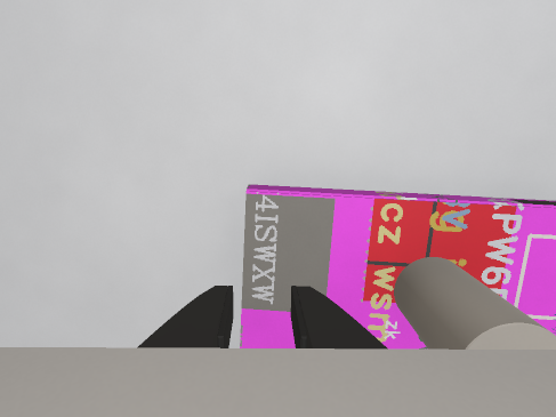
Prompt: Which of the book @ <399, 230> and the cylinder @ <464, 311> is at the front, depth-wise?
Response: the cylinder

Prompt: Does pixel <170, 21> sit beyond the 10 centimeters mark from the camera? Answer yes or no.
Response: yes

Prompt: distance from camera to pixel <266, 58>?
Response: 12.7 centimeters

Prompt: how far is pixel <450, 151> from the book @ <399, 230> in real life
Response: 4.3 centimeters

Prompt: Now find how far pixel <179, 80> is from the cylinder @ <464, 311>.
Response: 13.8 centimeters

